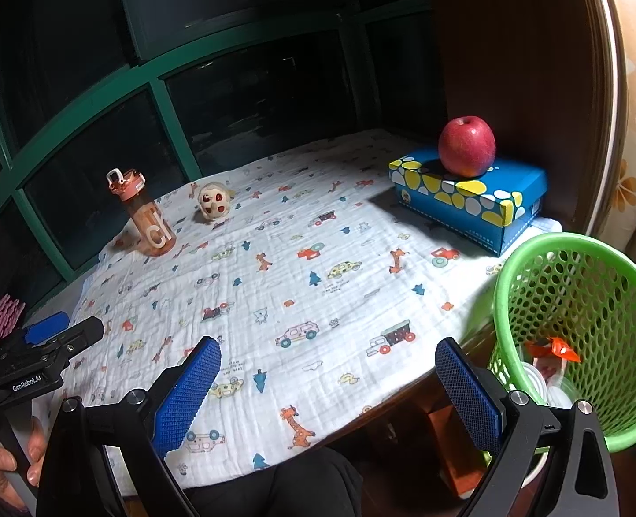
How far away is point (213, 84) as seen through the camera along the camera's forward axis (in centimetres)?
62.6

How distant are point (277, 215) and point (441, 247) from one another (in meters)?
0.337

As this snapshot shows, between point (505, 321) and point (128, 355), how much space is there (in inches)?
20.48

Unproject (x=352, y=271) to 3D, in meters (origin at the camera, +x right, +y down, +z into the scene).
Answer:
(0.048, 0.018, 0.375)

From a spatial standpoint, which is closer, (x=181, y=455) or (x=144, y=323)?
(x=181, y=455)

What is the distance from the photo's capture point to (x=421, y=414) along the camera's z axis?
0.428 meters

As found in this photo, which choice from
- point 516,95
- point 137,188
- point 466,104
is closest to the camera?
point 516,95

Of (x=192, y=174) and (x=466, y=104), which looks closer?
(x=466, y=104)

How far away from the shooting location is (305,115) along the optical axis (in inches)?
31.07

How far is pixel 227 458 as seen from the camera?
0.684 ft

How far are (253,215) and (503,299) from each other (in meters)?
0.514

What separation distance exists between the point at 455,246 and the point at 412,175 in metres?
0.125

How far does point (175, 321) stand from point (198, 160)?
21.41 inches

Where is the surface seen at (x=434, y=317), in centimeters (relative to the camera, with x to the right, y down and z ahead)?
(12.9, 6.5, 27.7)

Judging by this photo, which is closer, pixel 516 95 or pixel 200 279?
pixel 516 95

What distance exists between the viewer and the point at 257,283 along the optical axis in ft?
1.350

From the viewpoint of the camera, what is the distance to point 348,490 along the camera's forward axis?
0.276 metres

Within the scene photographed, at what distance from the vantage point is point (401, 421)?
15.21 inches

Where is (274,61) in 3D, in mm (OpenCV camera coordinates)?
(-137, -592, 653)

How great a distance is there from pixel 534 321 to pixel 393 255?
0.261 meters

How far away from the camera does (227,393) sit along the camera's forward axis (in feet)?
0.894

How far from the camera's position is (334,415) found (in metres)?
0.223

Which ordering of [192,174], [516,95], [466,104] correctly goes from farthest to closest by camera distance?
[192,174] → [466,104] → [516,95]
